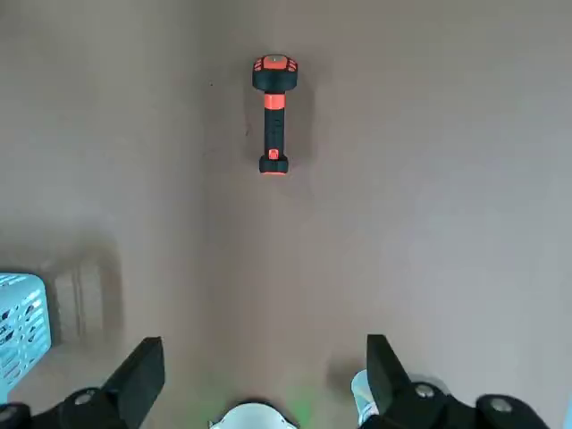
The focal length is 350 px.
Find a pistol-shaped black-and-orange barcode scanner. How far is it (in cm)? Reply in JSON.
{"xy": [274, 71], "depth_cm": 51.0}
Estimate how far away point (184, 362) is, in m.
0.709
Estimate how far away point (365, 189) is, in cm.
63.0
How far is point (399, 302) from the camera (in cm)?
68.3
